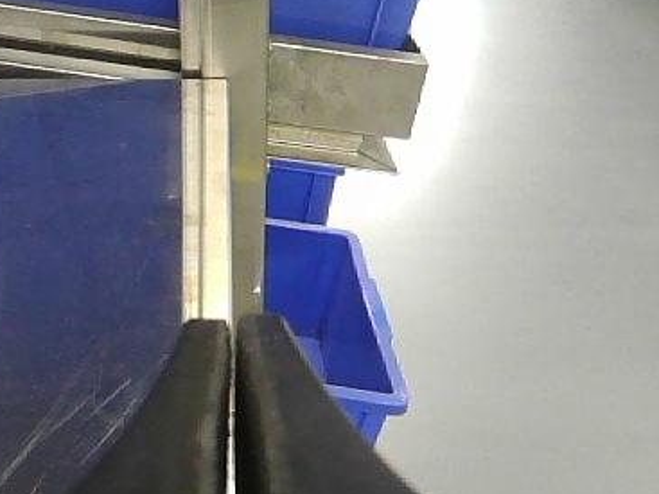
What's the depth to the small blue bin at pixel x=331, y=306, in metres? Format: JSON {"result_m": 1.35}
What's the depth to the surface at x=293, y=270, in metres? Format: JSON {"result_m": 1.35}
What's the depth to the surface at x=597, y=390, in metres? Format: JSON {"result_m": 1.61}
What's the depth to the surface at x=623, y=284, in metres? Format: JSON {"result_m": 1.91}
